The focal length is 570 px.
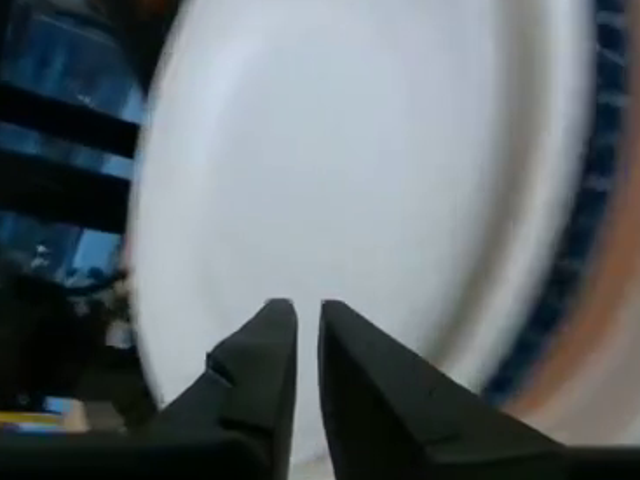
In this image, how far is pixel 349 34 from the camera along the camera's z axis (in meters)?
0.185

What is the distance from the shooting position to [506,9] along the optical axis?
0.439ft

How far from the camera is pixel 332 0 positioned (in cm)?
19.0

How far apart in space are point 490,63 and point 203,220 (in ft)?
0.435

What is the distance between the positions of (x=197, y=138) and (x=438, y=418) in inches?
7.67

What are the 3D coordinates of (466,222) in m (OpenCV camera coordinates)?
(0.034, -0.004, 0.140)

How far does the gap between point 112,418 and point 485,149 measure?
0.328 m

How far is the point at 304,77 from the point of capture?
200 millimetres

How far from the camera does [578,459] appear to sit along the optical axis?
0.037 metres

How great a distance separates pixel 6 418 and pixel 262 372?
0.334m

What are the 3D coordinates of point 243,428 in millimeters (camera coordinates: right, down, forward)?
(-8, 20, 60)

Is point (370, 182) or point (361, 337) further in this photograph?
point (370, 182)

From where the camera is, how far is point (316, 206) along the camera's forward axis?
18.9 cm

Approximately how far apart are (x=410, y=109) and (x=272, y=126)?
64mm

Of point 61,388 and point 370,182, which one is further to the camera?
point 61,388

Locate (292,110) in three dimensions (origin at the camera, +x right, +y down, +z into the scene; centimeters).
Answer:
(-1.0, -4.6, 20.3)

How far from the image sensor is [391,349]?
0.085 m

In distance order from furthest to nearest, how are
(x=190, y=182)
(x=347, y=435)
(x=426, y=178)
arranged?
(x=190, y=182), (x=426, y=178), (x=347, y=435)

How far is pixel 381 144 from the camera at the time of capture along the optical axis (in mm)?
171

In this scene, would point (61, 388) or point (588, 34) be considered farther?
point (61, 388)

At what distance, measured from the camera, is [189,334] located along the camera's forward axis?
0.222 m

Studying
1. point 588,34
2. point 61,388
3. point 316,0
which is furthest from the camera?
point 61,388
